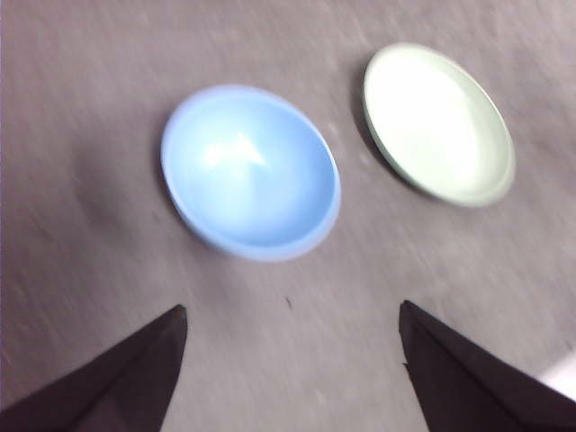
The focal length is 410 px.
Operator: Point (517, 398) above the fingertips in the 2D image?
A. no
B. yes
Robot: A
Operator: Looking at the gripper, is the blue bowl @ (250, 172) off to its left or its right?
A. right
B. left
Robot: B
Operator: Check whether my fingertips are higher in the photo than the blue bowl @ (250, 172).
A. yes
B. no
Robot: B
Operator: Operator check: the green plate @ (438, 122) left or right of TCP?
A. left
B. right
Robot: B
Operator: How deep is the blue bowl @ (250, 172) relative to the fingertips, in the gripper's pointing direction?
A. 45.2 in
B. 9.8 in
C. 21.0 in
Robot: B
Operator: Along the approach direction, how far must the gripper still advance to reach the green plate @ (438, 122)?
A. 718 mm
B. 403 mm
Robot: B
